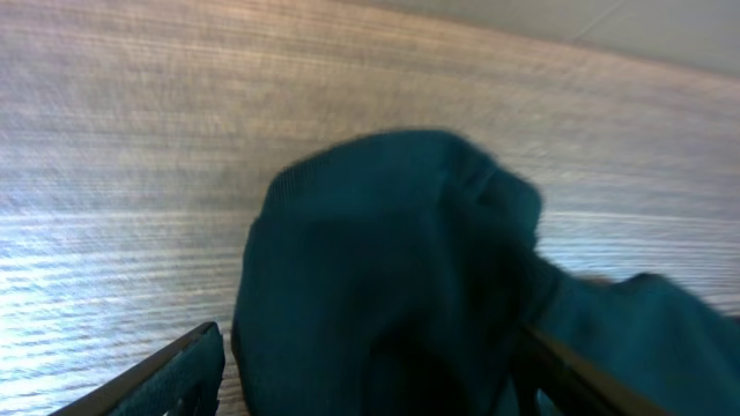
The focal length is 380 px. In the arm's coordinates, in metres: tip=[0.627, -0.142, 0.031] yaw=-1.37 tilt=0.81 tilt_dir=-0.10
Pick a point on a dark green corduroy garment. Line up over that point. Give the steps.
Dark green corduroy garment: pixel (397, 281)
Going straight down, the gripper lands at: (337, 337)
Offset right in the image ≈ 0.021 m
Offset up in the image ≈ 0.019 m
Image right, in the arm's axes = (cos(yaw), sin(yaw)) = (cos(-1.37), sin(-1.37)) = (0.199, -0.980)
Image up, in the arm's axes = (-sin(yaw), cos(yaw)) = (0.980, 0.199)
Move = offset right × image right + offset up × image up = 0.021 × (0.199, -0.980) + 0.019 × (0.980, 0.199) = (0.023, -0.017) m
Target = tip + move = (0.627, -0.142) + (0.023, -0.017) = (0.650, -0.159) m
Length of the move = √(0.023² + (-0.017)²) = 0.029 m
Lined up already (within 0.02 m)? 0.029 ≥ 0.02, so no
